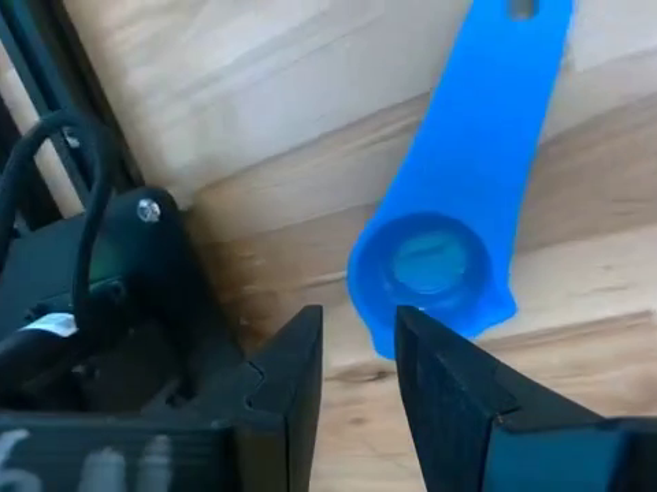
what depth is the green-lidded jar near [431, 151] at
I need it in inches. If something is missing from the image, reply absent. absent
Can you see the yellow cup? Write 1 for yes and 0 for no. 0
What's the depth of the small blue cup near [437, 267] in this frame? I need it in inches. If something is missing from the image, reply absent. 6.1
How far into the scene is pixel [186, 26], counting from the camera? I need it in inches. 6.8
